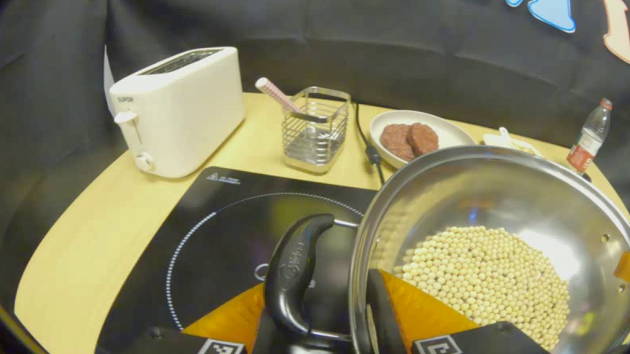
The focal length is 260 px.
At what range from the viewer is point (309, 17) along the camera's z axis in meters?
0.46

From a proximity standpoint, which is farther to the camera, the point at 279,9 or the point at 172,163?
the point at 279,9

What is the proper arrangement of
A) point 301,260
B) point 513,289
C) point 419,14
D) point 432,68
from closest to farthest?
point 301,260
point 513,289
point 419,14
point 432,68

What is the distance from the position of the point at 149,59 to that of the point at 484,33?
2.979 feet

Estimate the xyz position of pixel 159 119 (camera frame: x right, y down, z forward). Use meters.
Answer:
(-0.205, -0.083, 0.284)

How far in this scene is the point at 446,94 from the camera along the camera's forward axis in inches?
20.48

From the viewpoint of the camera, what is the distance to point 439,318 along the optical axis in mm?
85

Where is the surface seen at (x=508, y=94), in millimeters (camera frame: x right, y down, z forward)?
(477, -226, 468)

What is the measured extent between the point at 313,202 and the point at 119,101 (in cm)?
30.6

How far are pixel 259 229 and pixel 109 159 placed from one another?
0.75 m

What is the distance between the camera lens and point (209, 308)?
0.577 ft

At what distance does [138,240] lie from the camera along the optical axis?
26.3 centimetres

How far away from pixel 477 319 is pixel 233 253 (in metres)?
0.22

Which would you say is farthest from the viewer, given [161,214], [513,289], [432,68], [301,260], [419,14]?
[432,68]

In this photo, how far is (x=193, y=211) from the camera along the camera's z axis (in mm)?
254

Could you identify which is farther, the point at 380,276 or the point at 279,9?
the point at 279,9

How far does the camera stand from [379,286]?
122mm

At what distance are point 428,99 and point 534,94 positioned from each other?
0.31m

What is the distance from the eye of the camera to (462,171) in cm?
21.0

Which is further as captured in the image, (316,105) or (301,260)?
(316,105)

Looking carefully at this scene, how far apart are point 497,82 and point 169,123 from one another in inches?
26.59

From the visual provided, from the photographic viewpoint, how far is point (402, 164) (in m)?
0.39

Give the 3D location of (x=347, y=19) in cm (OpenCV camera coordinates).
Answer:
(6.7, -38.6, 45.3)
